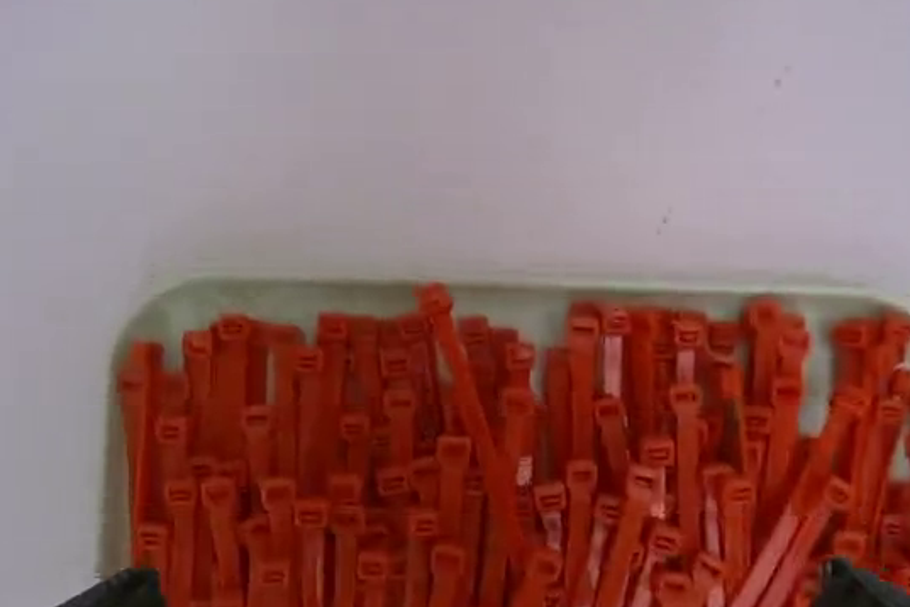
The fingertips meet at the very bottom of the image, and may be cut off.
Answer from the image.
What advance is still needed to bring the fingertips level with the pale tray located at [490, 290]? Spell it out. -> five inches
